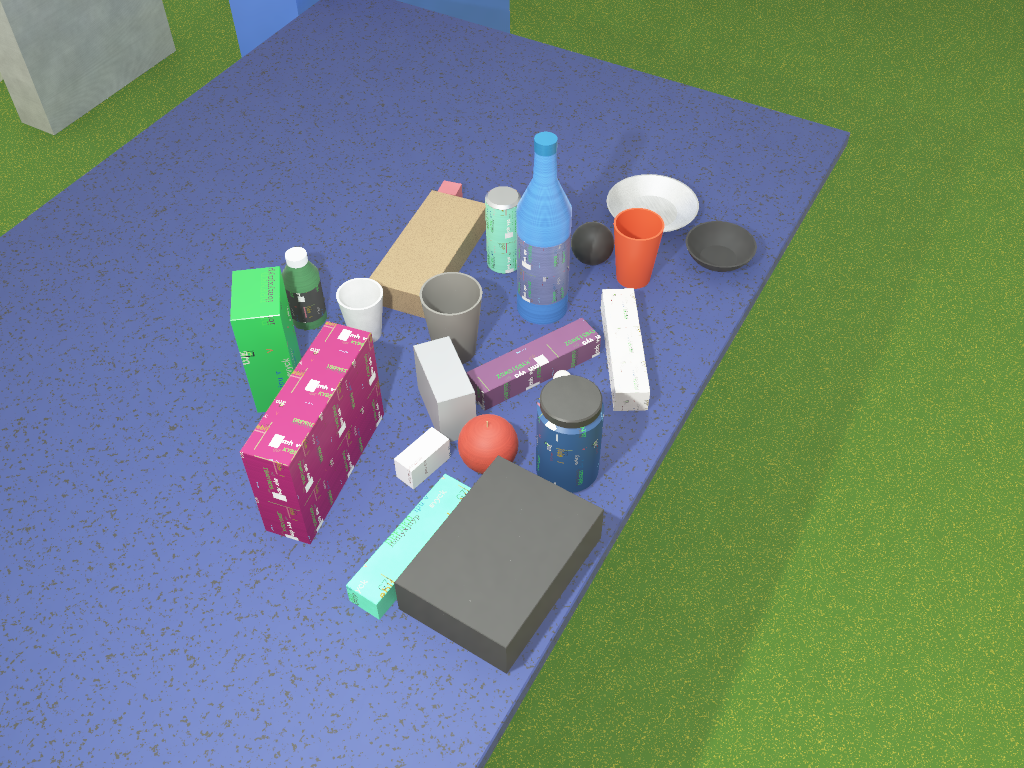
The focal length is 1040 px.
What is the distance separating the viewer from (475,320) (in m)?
1.42

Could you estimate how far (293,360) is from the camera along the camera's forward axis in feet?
4.54

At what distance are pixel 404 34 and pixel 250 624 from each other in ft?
4.29

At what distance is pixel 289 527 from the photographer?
4.156 feet

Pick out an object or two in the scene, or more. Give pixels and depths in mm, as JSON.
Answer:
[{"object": "box", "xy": [422, 458], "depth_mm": 1319}]

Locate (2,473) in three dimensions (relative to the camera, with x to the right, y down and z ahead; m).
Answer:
(-0.667, 0.117, 1.357)

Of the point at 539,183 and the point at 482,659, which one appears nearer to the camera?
the point at 482,659

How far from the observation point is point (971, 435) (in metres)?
2.44

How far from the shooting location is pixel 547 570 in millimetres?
1183

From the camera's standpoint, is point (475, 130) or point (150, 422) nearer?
point (150, 422)

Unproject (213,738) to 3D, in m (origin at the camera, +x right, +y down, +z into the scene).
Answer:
(-0.323, 0.383, 1.120)

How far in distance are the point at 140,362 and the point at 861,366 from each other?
5.868ft

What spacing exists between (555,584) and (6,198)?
8.337 ft

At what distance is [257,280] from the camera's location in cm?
133.5

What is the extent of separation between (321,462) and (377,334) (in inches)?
12.03

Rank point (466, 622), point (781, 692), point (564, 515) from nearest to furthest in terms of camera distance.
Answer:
point (466, 622) < point (564, 515) < point (781, 692)

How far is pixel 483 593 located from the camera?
3.819ft

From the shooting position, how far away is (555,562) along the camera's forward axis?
119.0 centimetres
